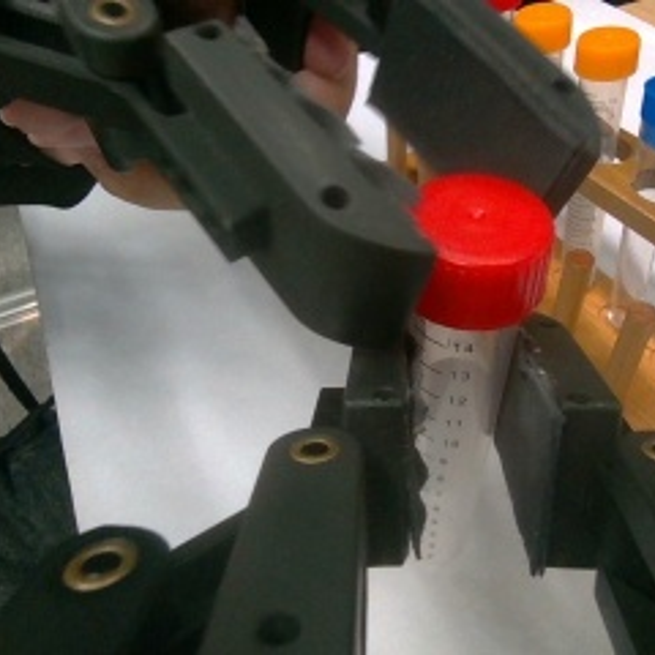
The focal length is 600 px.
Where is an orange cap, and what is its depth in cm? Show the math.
Position in the image: (609, 45)
Endpoints: (577, 54), (637, 54)
Apparent size = 637 - 577 = 60 px
True size ~ 1.9 cm
Distance from the camera = focal length * true size / apparent size = 600 * 1.9 / 60 = 19.0 cm
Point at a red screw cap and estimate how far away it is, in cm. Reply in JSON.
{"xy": [484, 219], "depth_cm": 6.7}
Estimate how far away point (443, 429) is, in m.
0.086
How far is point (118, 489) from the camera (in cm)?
23.2
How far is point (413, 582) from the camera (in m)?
0.205
